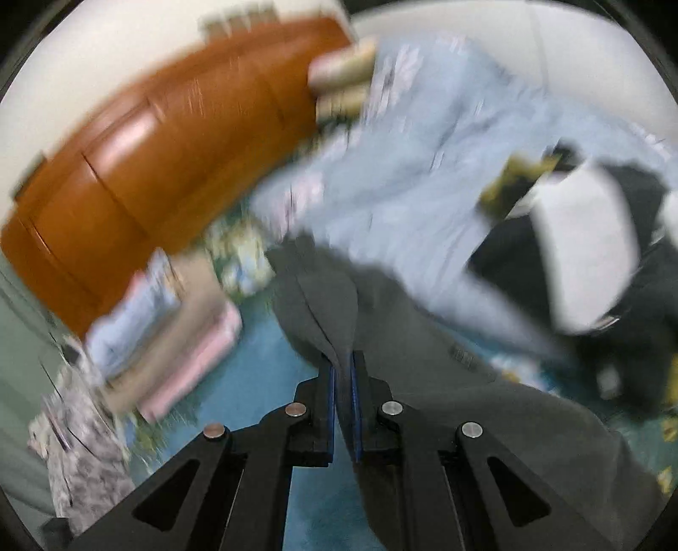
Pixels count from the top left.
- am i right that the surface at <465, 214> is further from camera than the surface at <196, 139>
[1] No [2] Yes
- 1
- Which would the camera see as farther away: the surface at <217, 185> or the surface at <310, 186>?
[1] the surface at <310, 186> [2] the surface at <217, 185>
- 2
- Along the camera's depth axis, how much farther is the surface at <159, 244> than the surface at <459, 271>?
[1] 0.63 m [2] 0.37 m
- 2
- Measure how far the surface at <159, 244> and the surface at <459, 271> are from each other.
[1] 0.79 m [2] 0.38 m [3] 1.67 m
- 1
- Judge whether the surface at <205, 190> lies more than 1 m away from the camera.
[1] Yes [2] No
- 2
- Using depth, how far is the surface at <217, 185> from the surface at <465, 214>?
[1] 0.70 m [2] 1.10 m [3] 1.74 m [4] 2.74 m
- 1
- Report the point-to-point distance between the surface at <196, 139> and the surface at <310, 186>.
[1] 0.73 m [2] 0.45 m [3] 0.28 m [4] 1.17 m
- 2
